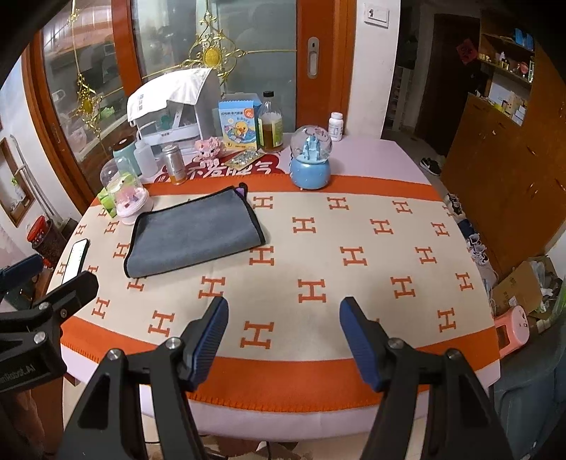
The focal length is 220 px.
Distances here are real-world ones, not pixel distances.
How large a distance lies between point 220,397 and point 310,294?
0.226 metres

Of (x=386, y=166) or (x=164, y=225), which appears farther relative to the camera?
(x=386, y=166)

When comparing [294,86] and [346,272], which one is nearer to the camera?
[346,272]

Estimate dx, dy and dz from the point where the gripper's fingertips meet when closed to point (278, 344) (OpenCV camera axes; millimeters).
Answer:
(-10, 118, 175)

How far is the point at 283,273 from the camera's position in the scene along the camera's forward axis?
0.382 m

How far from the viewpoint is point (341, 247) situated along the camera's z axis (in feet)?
1.366

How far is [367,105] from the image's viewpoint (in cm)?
65.4

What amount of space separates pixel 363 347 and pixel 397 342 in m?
0.016

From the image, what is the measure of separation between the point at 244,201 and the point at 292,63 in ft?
1.842

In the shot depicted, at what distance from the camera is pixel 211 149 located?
1.891ft

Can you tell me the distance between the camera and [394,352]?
0.239 ft

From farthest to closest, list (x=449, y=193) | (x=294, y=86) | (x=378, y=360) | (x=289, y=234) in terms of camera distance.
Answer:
(x=449, y=193) > (x=294, y=86) > (x=289, y=234) > (x=378, y=360)

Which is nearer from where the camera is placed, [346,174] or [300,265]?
[300,265]

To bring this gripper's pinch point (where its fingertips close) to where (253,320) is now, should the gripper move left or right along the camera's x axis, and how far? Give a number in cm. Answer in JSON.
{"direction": "left", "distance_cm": 4.9}

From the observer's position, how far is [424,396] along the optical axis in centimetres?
22.8

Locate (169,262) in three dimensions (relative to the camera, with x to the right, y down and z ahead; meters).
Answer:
(-0.219, 0.037, 0.371)

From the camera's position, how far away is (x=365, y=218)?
1.525 feet

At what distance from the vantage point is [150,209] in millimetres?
489

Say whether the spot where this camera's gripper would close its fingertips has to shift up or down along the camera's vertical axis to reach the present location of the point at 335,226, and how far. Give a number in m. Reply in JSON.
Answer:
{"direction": "up", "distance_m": 0.071}

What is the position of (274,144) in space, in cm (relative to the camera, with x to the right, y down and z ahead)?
(-3.0, -30.5, 62.3)

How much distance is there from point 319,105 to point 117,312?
34.40 inches

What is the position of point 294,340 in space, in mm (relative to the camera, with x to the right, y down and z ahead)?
(16, 150, 309)

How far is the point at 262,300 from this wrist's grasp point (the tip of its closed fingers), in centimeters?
23.2

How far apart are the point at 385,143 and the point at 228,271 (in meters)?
0.752

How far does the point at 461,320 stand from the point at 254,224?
46.9 centimetres

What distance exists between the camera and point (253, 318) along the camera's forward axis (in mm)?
331

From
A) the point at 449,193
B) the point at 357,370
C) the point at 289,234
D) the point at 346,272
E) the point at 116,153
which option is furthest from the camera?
the point at 449,193
